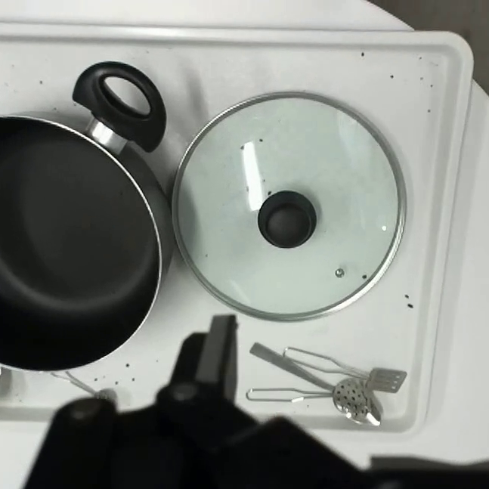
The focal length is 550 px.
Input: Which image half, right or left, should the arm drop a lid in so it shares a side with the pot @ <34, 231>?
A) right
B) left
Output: B) left
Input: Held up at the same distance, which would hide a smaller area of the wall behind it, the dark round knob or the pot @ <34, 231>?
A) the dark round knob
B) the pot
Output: A) the dark round knob
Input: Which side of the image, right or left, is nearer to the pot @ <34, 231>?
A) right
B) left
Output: B) left
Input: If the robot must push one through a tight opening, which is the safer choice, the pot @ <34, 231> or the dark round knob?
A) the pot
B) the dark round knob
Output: B) the dark round knob
